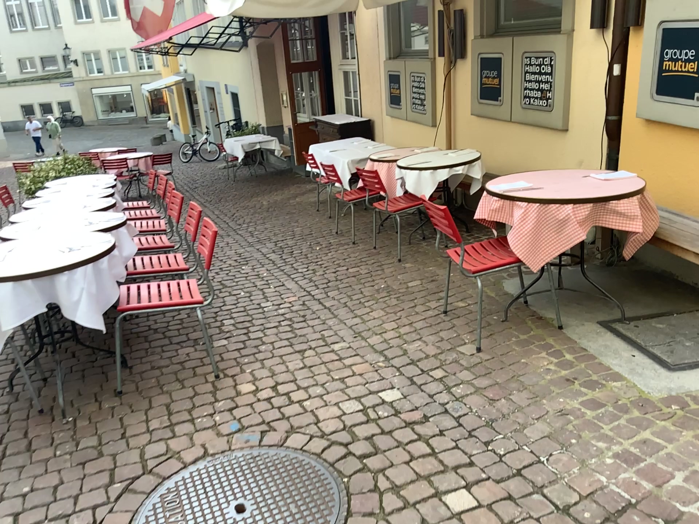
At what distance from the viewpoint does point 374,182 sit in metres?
4.74

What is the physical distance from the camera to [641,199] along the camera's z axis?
2.84 m

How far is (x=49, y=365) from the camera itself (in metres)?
3.27

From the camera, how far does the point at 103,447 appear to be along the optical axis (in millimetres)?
2438

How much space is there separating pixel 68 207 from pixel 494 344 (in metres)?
3.03

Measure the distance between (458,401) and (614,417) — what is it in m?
0.62

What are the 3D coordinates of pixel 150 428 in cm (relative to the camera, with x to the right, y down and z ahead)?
(-85, 73, 255)

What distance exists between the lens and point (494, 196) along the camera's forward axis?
3.09 meters

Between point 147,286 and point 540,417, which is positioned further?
point 147,286

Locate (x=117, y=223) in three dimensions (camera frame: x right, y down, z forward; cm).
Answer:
(-139, -24, 357)

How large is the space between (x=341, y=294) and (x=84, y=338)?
5.46 feet

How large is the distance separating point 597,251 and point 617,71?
1.21 metres

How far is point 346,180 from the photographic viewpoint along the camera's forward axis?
4.94 metres

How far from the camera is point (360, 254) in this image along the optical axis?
499cm

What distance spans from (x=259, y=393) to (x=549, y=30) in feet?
11.4

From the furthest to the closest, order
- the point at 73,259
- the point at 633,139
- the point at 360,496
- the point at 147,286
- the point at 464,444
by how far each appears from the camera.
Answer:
the point at 633,139
the point at 147,286
the point at 73,259
the point at 464,444
the point at 360,496

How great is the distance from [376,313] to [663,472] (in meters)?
1.95

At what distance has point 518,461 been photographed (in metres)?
2.11

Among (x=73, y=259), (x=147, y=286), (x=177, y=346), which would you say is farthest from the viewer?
(x=177, y=346)

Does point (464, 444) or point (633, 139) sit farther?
point (633, 139)

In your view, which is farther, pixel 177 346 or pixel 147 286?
pixel 177 346

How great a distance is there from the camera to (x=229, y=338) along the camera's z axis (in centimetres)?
348

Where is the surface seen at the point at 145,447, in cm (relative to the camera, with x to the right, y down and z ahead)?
(-82, 77, 241)
